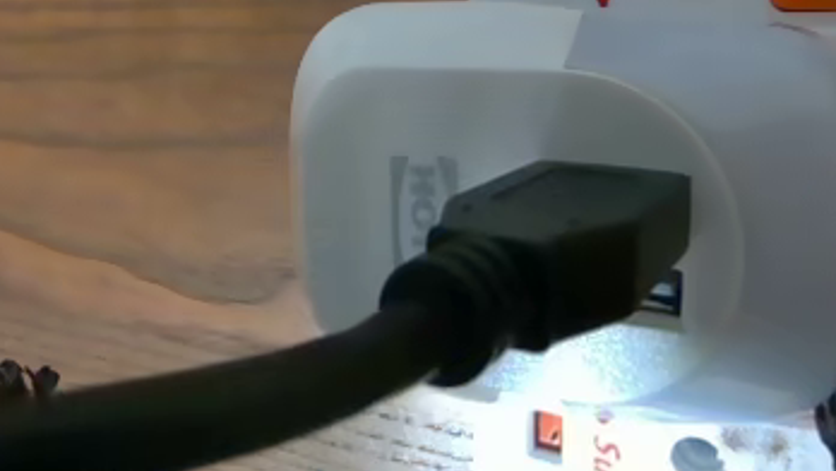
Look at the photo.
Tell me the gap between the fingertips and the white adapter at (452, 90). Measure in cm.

approx 4.0 cm

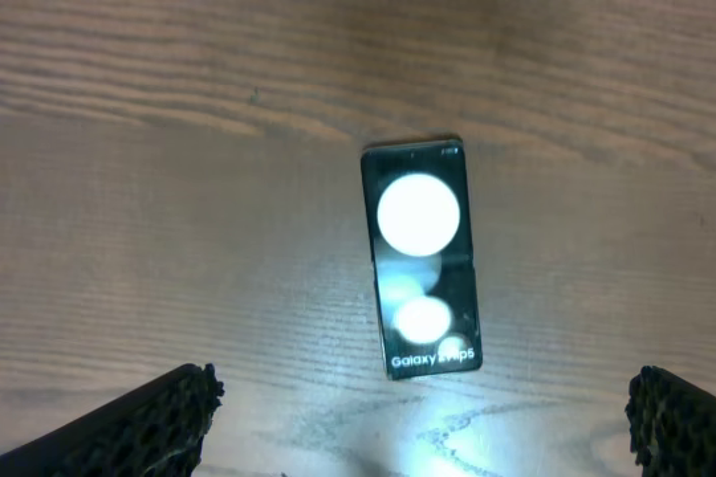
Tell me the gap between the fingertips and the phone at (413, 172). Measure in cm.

approx 20.8 cm

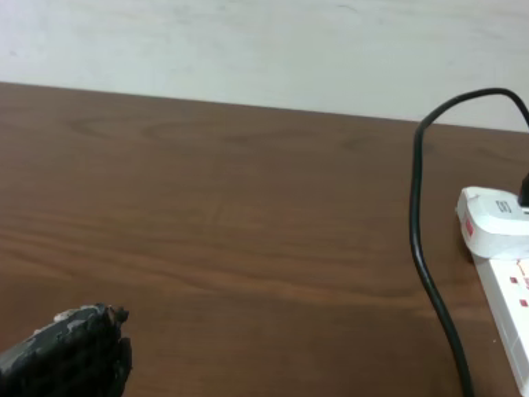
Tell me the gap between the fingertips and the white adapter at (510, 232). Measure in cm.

approx 26.6 cm

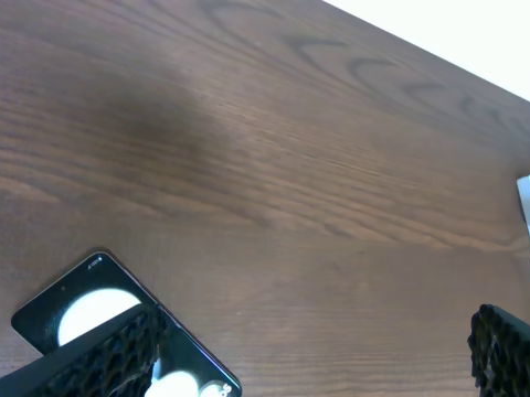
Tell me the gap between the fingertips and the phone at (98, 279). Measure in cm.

approx 23.8 cm

